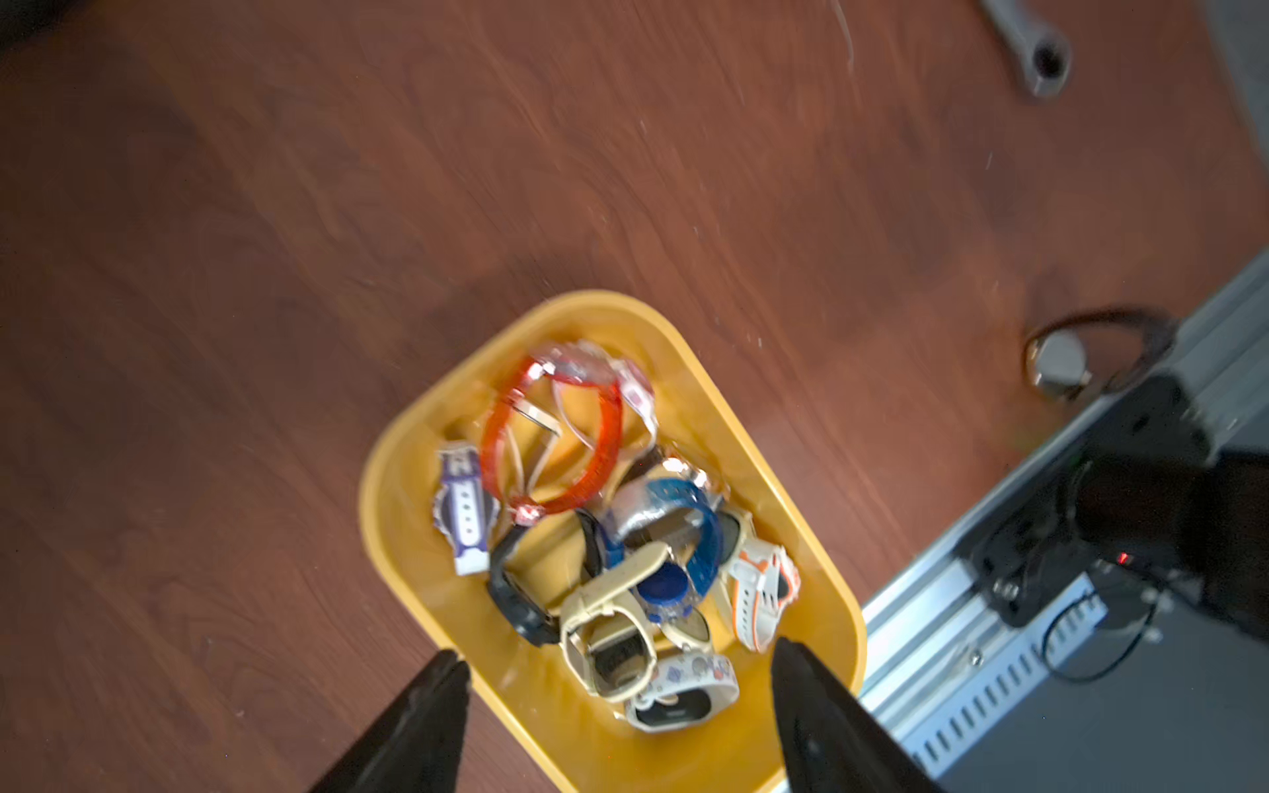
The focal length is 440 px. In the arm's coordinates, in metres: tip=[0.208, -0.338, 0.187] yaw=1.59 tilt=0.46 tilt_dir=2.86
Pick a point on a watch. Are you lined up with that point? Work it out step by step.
Watch: pixel (605, 629)
Going straight down, the gripper lands at: (587, 496)
Error right in the picture ≈ 0.010 m
Error up in the picture ≈ -0.069 m
Picture right, in the arm's axes = (cos(yaw), sin(yaw)) = (cos(1.59), sin(1.59)) = (-0.019, 1.000)
Picture up, in the arm's axes = (-sin(yaw), cos(yaw)) = (-1.000, -0.019)
Move = error right · picture right + error up · picture up = 0.010 · (-0.019, 1.000) + (-0.069) · (-1.000, -0.019) = (0.069, 0.011) m
Target = tip + move = (0.208, -0.338) + (0.069, 0.011) = (0.277, -0.327) m
Distance to move = √(0.069² + 0.011²) = 0.070 m
Lined up (within 0.02 m)? 0.070 ≥ 0.02, so no
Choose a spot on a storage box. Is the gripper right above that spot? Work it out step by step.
Storage box: pixel (592, 753)
Going straight down, the gripper lands at: (587, 496)
Error right in the picture ≈ 0.001 m
Error up in the picture ≈ -0.132 m
Picture right, in the arm's axes = (cos(yaw), sin(yaw)) = (cos(1.59), sin(1.59)) = (-0.019, 1.000)
Picture up, in the arm's axes = (-sin(yaw), cos(yaw)) = (-1.000, -0.019)
Move = error right · picture right + error up · picture up = 0.001 · (-0.019, 1.000) + (-0.132) · (-1.000, -0.019) = (0.132, 0.004) m
Target = tip + move = (0.208, -0.338) + (0.132, 0.004) = (0.340, -0.334) m
Distance to move = √(0.132² + 0.004²) = 0.132 m
Lined up (within 0.02 m)? 0.132 ≥ 0.02, so no
